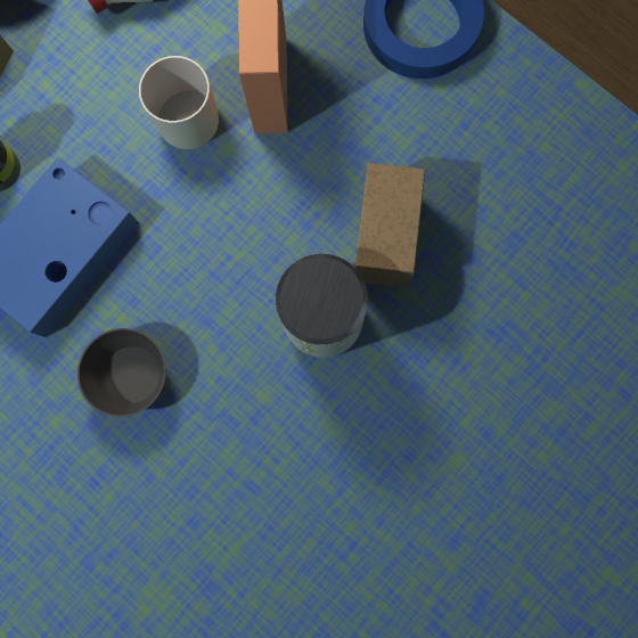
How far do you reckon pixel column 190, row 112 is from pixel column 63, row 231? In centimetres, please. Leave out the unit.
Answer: 17
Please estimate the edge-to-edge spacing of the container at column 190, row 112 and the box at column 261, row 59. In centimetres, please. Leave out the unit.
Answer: 3
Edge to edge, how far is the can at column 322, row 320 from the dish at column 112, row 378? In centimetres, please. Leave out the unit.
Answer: 11
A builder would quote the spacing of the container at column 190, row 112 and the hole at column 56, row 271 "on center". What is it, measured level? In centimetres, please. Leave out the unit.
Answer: 19
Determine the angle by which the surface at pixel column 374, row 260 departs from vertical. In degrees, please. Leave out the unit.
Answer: 90
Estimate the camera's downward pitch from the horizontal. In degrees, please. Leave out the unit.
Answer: 81
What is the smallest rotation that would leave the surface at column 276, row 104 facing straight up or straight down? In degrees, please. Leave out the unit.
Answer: 90
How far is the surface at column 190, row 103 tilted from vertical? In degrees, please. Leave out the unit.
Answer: 90
